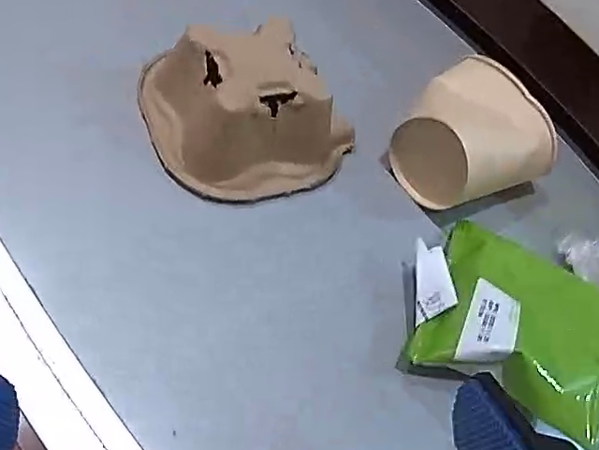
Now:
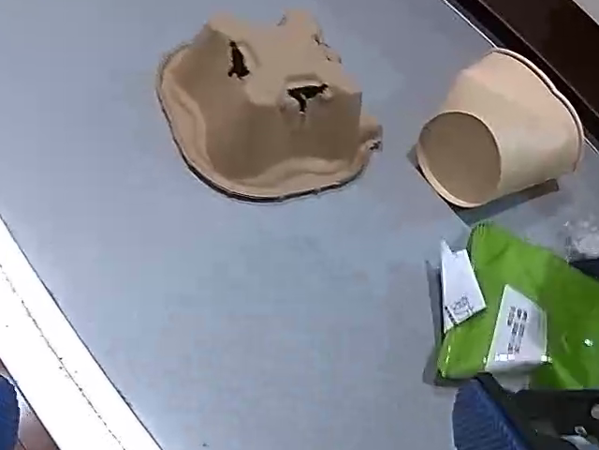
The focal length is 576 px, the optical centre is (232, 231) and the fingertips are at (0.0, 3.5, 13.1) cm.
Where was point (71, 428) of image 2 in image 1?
[49, 419]
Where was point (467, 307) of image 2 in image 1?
[439, 303]
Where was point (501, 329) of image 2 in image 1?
[471, 321]
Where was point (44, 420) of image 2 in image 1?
[30, 419]
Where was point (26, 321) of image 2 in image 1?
[12, 320]
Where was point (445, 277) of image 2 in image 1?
[419, 274]
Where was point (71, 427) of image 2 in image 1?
[49, 417]
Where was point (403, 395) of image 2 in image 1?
[377, 390]
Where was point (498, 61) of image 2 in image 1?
[471, 68]
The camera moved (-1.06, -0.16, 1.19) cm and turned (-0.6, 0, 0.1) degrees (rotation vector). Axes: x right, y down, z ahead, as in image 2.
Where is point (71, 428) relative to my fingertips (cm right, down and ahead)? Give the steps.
In image 1: (49, 419)
Lens distortion: too large to triangulate
Depth ≈ 18.0 cm
Right of the camera ≈ -5.4 cm
Down from the camera ≈ 6.6 cm
From the fingertips = (right, down, depth) − fingertips = (-5.4, 6.6, 18.0) − (0.0, 3.5, 13.1) = (-5.4, 3.1, 4.9) cm
Would the fingertips close on that exact spot? no
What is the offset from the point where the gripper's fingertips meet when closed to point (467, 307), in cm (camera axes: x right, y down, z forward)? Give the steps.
In image 1: (439, 303)
Lens distortion: too large to triangulate
Depth ≈ 23.6 cm
Right of the camera ≈ 10.3 cm
Down from the camera ≈ 3.3 cm
From the fingertips = (right, down, depth) − fingertips = (10.3, 3.3, 23.6) − (0.0, 3.5, 13.1) = (10.3, -0.2, 10.5) cm
Would the fingertips close on that exact spot? no
